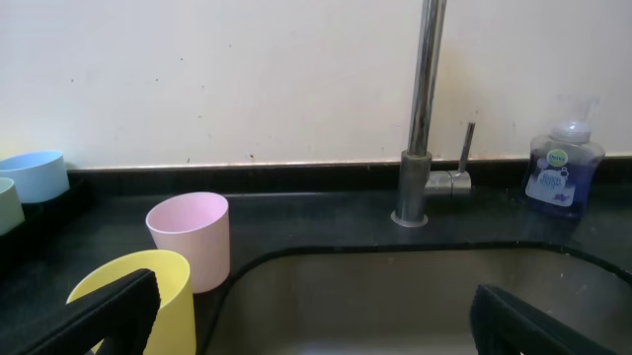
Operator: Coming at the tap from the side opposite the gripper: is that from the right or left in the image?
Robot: right
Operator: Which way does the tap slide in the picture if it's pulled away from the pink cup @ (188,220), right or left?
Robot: right
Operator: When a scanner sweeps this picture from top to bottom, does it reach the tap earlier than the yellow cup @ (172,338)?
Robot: yes
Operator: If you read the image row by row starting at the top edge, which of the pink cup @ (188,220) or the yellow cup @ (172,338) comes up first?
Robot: the pink cup
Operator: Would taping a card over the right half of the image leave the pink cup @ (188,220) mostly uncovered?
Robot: yes
